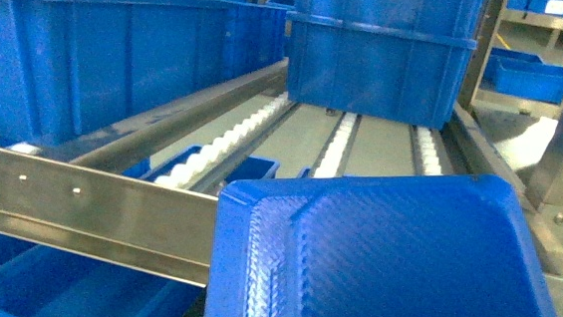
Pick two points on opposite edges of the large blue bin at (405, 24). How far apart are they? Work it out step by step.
True span ≈ 32.1 cm
Endpoints: (296, 11), (472, 33)
Span in pixels = √((472 - 296)² + (33 - 11)²) = 177 px
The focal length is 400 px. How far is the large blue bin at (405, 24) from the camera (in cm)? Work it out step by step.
Depth = focal length × true span / span in pixels = 400 × 32.1 / 177 = 72.5 cm
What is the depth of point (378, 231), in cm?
7.3
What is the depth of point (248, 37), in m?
0.913
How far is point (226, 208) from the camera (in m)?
0.083
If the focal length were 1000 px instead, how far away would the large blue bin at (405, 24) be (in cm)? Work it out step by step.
Depth = focal length × true span / span in pixels = 1000 × 32.1 / 177 = 181.4 cm
